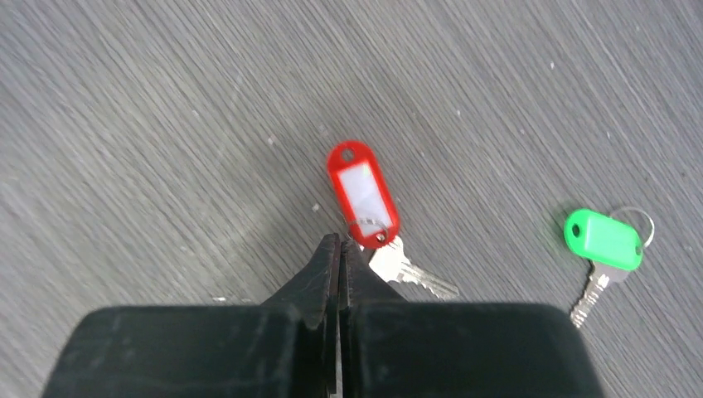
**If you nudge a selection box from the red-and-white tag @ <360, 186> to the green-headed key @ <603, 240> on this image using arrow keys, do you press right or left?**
Right.

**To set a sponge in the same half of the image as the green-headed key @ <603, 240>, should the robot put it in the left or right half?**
Right.

